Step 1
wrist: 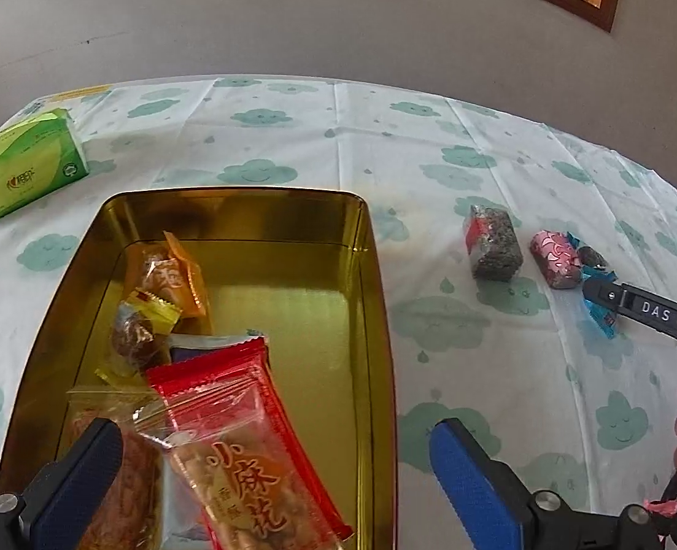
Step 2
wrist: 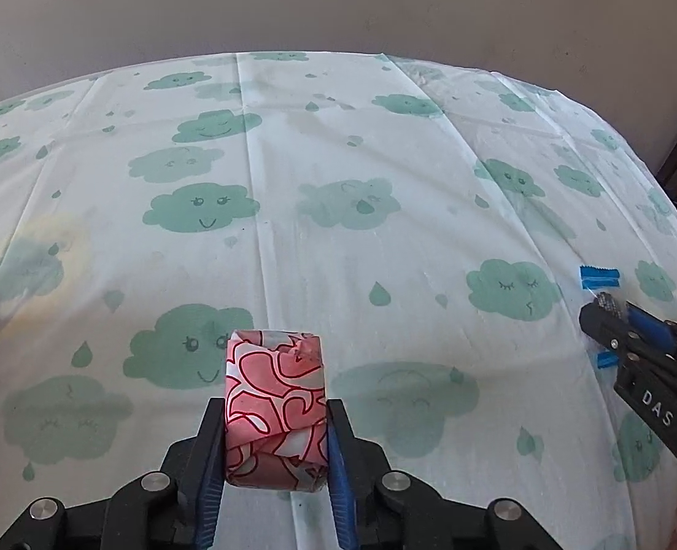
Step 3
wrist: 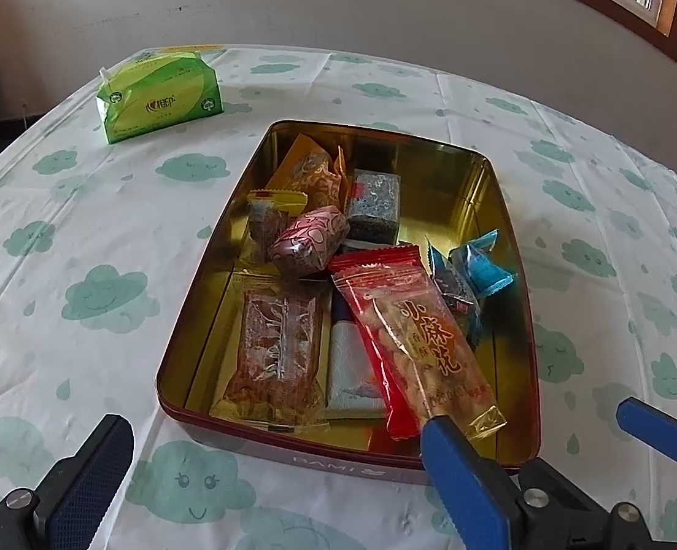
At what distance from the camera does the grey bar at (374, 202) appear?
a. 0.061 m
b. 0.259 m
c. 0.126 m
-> b.
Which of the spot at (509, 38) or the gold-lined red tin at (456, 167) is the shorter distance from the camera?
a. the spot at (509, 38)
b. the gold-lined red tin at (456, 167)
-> b.
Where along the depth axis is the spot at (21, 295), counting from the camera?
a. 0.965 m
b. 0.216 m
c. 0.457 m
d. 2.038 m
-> b.
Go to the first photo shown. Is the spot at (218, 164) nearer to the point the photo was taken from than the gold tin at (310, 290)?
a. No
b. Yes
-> a.
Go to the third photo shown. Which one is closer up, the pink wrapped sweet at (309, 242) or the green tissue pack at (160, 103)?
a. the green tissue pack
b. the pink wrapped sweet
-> b.
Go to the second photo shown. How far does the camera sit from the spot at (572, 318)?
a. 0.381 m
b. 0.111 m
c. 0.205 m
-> c.
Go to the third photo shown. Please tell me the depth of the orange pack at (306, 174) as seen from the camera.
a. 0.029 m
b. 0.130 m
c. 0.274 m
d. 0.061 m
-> c.
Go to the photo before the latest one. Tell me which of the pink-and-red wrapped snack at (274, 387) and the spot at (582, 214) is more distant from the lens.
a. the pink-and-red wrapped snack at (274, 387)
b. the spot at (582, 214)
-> b.
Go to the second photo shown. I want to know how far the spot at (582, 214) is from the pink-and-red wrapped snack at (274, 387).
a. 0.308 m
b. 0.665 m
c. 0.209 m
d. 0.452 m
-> a.
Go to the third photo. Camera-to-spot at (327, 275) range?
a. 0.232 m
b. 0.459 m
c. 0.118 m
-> a.
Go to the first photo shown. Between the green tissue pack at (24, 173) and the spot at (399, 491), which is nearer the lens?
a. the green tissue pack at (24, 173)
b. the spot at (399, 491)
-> b.
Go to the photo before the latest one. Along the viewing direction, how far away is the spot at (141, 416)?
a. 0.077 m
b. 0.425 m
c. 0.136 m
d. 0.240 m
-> c.
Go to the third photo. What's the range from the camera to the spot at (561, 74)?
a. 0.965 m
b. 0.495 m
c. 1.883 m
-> a.
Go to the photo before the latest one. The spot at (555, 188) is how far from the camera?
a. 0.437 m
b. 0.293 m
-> b.
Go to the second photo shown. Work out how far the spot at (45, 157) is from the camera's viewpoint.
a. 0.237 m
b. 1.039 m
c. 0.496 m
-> a.
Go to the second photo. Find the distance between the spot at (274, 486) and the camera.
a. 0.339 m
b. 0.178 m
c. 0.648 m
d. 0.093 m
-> d.
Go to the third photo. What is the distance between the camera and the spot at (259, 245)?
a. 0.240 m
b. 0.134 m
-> a.
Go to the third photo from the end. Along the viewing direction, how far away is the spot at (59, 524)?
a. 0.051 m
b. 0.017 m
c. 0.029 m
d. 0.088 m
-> a.
